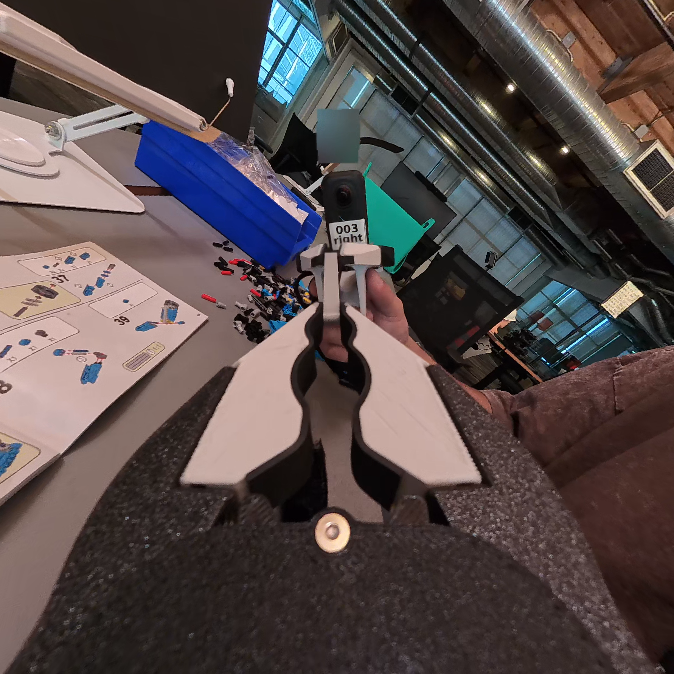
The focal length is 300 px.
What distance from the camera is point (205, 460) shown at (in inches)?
2.65

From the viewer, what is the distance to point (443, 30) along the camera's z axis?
4.242 meters

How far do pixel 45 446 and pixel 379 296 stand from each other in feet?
0.797

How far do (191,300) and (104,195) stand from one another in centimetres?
18.0

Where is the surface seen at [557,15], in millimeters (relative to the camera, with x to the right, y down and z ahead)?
(2205, -3221, 3032)

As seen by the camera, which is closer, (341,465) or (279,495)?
(279,495)

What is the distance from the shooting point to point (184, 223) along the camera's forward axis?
45.3 cm

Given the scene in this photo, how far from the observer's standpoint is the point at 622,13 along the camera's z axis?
8.931 feet

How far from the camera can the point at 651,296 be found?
4.917 m

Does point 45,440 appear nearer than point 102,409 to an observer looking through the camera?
Yes

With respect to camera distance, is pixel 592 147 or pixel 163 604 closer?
pixel 163 604

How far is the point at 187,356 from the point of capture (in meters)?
0.271

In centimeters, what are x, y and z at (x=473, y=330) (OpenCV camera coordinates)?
(64.2, -3.1, 143.3)

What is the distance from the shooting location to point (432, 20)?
421.9cm

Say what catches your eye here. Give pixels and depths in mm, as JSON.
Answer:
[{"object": "open instruction booklet", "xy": [72, 326], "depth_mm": 208}, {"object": "blue bin", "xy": [217, 192], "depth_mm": 480}, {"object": "grey table", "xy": [193, 224], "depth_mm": 469}]

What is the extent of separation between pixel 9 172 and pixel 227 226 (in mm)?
255

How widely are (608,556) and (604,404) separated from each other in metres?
0.164

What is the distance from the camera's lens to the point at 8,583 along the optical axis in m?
0.123
